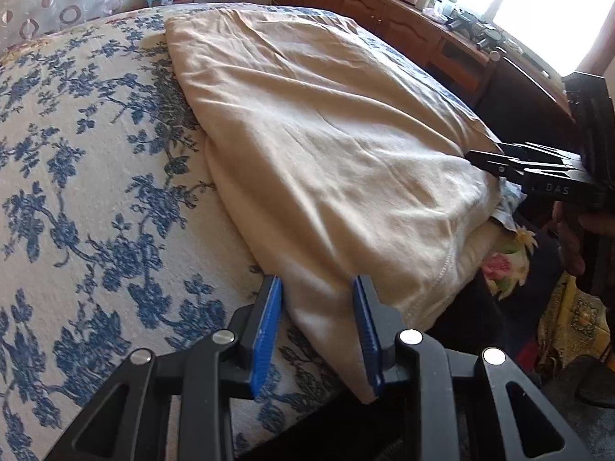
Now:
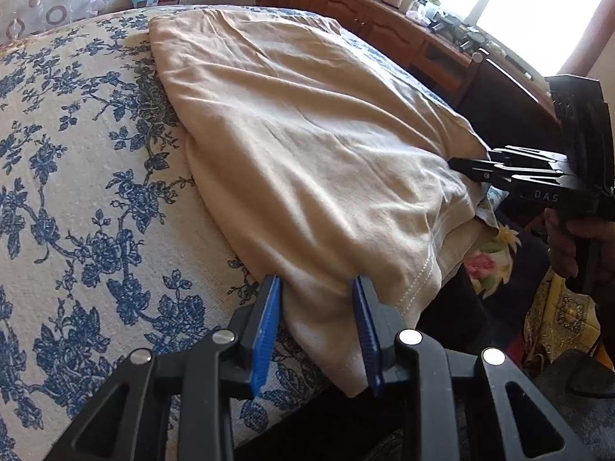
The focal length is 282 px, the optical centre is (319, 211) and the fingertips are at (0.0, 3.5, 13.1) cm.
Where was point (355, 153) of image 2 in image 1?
[376, 157]
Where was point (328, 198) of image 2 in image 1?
[348, 204]
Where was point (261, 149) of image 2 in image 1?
[282, 154]
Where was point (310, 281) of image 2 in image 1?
[327, 288]
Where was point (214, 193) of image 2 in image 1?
[234, 198]
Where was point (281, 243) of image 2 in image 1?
[301, 250]
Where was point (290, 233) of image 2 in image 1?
[310, 240]
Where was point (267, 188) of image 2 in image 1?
[287, 195]
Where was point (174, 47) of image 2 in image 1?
[192, 48]
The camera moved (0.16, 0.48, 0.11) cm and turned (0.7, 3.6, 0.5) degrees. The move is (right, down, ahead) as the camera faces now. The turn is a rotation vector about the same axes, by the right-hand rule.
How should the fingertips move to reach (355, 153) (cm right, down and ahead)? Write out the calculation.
In image 1: (376, 157)
Lens distortion: small
Corrected for the turn = (376, 157) rotated by (-0.7, -3.6, -0.5) degrees = (357, 161)
Parallax in y = 161 - 153 = 8 px, too small to triangulate
Depth by eye ≈ 17.5 cm
Right of the camera = (x - centre x) · depth / focal length = (355 - 319) · 17.5 / 282 = 2.2 cm
Down from the camera = (y - centre y) · depth / focal length = (153 - 211) · 17.5 / 282 = -3.6 cm
Offset = (right, down, depth) - fingertips = (2.2, -3.6, 17.5) - (0.0, 3.5, 13.1) = (2.2, -7.1, 4.4) cm
Is that point where the fingertips would close? no
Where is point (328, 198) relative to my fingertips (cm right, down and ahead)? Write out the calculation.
In image 1: (348, 204)
Lens distortion: small
Corrected for the turn = (348, 204) rotated by (-0.7, -3.6, -0.5) degrees = (330, 207)
Parallax in y = 207 - 198 = 9 px, too small to triangulate
Depth by eye ≈ 14.2 cm
Right of the camera = (x - centre x) · depth / focal length = (328 - 319) · 14.2 / 282 = 0.5 cm
Down from the camera = (y - centre y) · depth / focal length = (198 - 211) · 14.2 / 282 = -0.7 cm
Offset = (right, down, depth) - fingertips = (0.5, -0.7, 14.2) - (0.0, 3.5, 13.1) = (0.5, -4.2, 1.1) cm
Is that point where the fingertips would close? no
